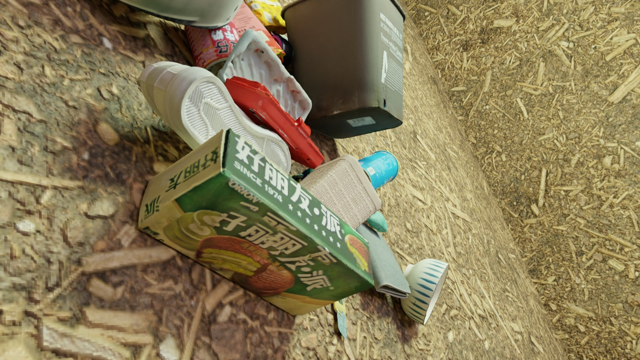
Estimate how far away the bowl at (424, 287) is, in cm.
81.8
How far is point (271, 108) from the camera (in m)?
0.576
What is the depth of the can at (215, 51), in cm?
61.3
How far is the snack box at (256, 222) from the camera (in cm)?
47.9
